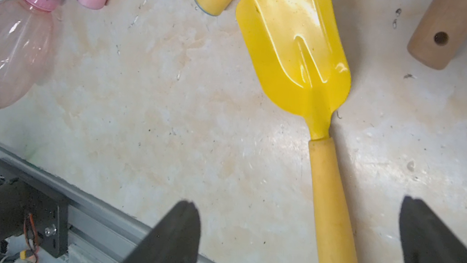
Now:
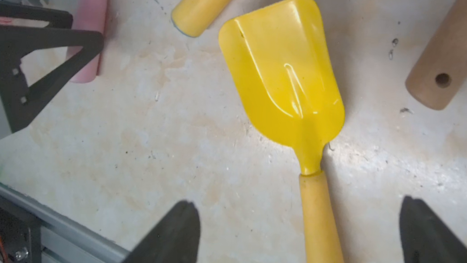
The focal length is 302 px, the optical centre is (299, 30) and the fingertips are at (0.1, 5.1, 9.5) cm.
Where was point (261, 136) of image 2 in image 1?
[274, 107]
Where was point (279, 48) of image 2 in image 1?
[291, 20]
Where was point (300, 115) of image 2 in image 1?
[310, 85]
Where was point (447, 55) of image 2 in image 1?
[445, 15]
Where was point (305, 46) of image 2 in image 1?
[314, 17]
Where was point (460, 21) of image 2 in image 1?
out of view
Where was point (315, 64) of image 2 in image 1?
[324, 34]
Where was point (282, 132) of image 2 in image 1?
[293, 102]
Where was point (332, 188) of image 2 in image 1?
[340, 156]
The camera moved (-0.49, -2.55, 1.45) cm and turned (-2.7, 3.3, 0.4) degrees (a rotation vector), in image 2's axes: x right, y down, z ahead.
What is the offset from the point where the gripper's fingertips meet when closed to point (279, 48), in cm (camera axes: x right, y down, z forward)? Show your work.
Match in image 1: (291, 20)
Lens distortion: small
Corrected for the turn = (291, 20) rotated by (2.7, -3.3, -0.4) degrees = (273, 6)
Parallax in y = 6 - 48 = -42 px
Pixels from centre = 6 - 30 = -24 px
Depth = (focal length × move down - pixels from centre × move ahead) / parallax = (302 × (-2.55) - (-24) × 1.45) / (-42) = (-770.1 - (-34.8)) / (-42) = -735.3 / (-42) = 17.5 cm
Right of the camera = (x - centre x) × depth / focal length = (279 - 299) × 17.5 / 302 = -1.2 cm
Down from the camera = (y - centre y) × depth / focal length = (48 - 30) × 17.5 / 302 = 1.0 cm
From the fingertips = (right, down, depth) - fingertips = (-1.2, 1.0, 17.5) - (0.1, 5.1, 9.5) = (-1.3, -4.1, 8.0) cm
Would the fingertips close on that exact spot? no
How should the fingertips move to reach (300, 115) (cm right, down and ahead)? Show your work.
Match in image 1: (310, 85)
Lens distortion: small
Corrected for the turn = (310, 85) rotated by (2.7, -3.3, -0.4) degrees = (293, 70)
Parallax in y = 70 - 115 = -45 px
Pixels from centre = 70 - 30 = 40 px
Depth = (focal length × move down - pixels from centre × move ahead) / parallax = (302 × (-2.55) - 40 × 1.45) / (-45) = (-770.1 - 58) / (-45) = -828.1 / (-45) = 18.4 cm
Right of the camera ≈ 0.0 cm
Down from the camera ≈ 4.8 cm
From the fingertips = (right, down, depth) - fingertips = (0.0, 4.8, 18.4) - (0.1, 5.1, 9.5) = (-0.1, -0.3, 8.9) cm
Would the fingertips close on that exact spot? no
